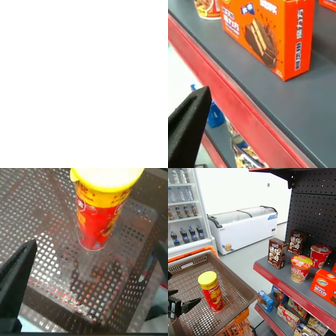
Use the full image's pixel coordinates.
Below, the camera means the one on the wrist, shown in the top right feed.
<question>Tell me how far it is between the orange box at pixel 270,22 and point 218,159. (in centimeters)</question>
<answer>About 54.9 cm apart.</answer>
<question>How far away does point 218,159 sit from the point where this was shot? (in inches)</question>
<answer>Estimated at 29.2 in.</answer>
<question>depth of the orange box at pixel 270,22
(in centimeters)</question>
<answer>It's roughly 30.8 cm from the lens.</answer>
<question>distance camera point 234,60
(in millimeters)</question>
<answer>373 mm.</answer>
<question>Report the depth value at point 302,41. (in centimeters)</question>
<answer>Approximately 30.5 cm.</answer>
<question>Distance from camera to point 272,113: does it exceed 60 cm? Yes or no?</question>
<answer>no</answer>
